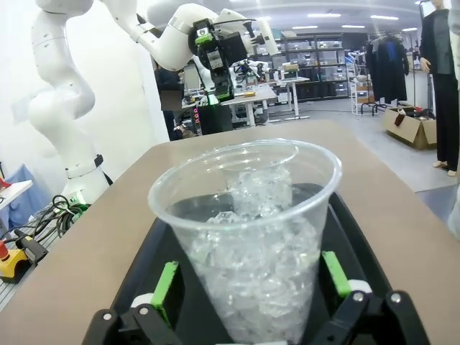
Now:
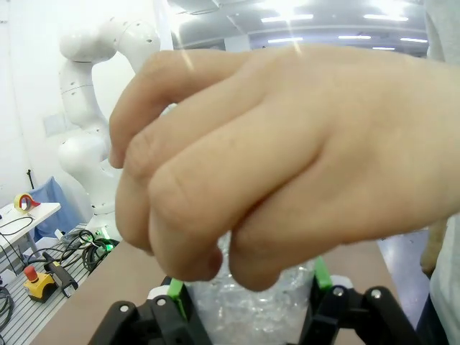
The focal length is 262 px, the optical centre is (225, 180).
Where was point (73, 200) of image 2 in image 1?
[44, 185]
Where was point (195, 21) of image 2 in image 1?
[164, 2]
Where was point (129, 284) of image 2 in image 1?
[112, 234]
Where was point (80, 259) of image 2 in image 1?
[55, 230]
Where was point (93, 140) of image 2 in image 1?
[66, 93]
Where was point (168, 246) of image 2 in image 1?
moved
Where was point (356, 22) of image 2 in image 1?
[326, 0]
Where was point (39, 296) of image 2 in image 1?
[11, 275]
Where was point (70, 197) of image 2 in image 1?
[41, 181]
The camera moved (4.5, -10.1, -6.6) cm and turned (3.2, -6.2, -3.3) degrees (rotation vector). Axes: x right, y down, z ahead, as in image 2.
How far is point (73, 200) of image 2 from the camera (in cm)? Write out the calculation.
Same point in image 1: (44, 185)
Lens distortion: too large to triangulate
Depth by eye ≈ 232.4 cm
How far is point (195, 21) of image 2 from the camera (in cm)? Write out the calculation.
Same point in image 1: (164, 2)
Lens distortion: too large to triangulate
Depth by eye ≈ 435.1 cm
